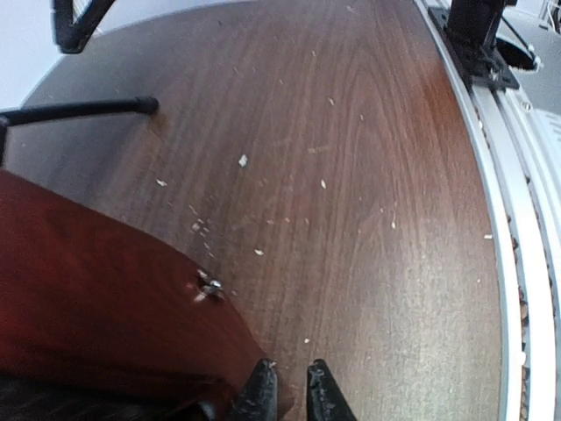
Input: How far is point 62,165 from me, looking through this camera? Round it.
Output: Looks like 10 inches.
Input: Which one is less deep in the scene, point 285,372 or point 345,220?
Output: Should be point 285,372.
Input: Given point 400,319 and point 446,172, return the one farther from the camera.
Output: point 446,172
Input: Could you estimate how far point 229,240 is from the camera? Round it.
Output: I'd say 7 inches.
Input: Is point 491,229 more distant from the camera than 4 inches?
Output: Yes
Input: Measure how far point 285,372 and point 345,220 are from each other. Round it.
Output: Roughly 4 inches in a straight line.
